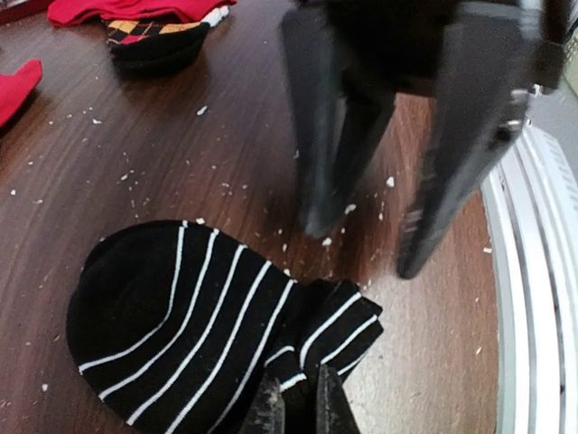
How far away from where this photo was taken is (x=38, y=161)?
13.2 cm

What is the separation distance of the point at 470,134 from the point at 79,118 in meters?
0.207

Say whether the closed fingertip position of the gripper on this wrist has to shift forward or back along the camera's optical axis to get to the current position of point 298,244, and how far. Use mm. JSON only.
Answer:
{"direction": "forward", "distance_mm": 39}

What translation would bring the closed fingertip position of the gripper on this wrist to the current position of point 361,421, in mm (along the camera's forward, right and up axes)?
(5, 24, -23)

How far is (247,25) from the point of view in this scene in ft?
0.759

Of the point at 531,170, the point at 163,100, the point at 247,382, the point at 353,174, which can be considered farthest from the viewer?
the point at 531,170

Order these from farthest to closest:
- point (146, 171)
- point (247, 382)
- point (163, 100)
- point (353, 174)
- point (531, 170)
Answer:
point (531, 170) → point (163, 100) → point (146, 171) → point (353, 174) → point (247, 382)

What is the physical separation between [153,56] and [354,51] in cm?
13.9

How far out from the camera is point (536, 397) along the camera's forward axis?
10.7 centimetres

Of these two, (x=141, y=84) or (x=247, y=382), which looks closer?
(x=247, y=382)

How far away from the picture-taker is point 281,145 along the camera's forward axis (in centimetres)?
16.0

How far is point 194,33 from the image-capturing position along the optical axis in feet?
0.545

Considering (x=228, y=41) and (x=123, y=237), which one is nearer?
(x=123, y=237)

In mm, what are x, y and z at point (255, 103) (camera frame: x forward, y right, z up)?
(175, -26, 75)

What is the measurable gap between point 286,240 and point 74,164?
12.5 centimetres

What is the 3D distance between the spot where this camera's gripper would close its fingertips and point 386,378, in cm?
3.9

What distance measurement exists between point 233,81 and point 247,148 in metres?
0.064

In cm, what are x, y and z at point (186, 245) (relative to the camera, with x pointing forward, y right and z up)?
(11.2, -4.3, -0.8)

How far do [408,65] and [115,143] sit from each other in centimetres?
15.2

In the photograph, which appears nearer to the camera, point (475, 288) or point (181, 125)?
point (475, 288)

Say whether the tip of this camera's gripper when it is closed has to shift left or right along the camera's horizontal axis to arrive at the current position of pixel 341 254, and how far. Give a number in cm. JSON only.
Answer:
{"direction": "right", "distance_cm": 1.9}

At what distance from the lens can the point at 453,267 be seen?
13.9cm

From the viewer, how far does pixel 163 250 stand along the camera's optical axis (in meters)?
0.108

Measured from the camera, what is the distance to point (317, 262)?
0.130m

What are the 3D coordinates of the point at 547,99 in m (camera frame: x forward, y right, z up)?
(0.285, 0.333, 0.167)

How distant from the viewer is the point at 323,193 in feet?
0.328

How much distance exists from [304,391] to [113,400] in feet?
0.212
